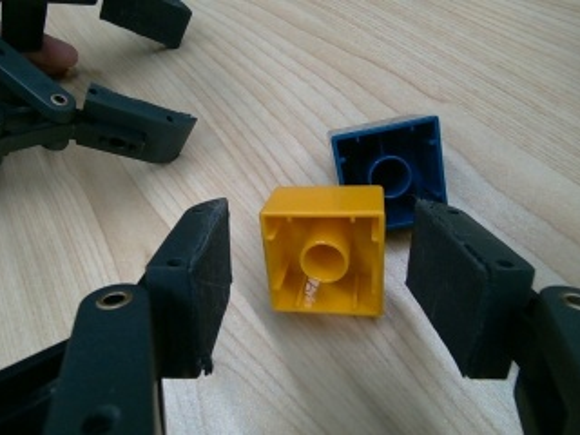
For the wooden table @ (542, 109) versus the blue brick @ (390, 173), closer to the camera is the blue brick.
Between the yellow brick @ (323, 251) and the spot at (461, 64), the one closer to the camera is the yellow brick @ (323, 251).
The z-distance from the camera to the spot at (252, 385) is 11.5 centimeters.
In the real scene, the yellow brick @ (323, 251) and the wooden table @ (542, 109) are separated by 10.5 centimeters, point to point.
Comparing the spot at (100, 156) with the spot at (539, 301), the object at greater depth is the spot at (100, 156).
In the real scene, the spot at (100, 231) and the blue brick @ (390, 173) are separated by 11.2 centimeters, point to point.
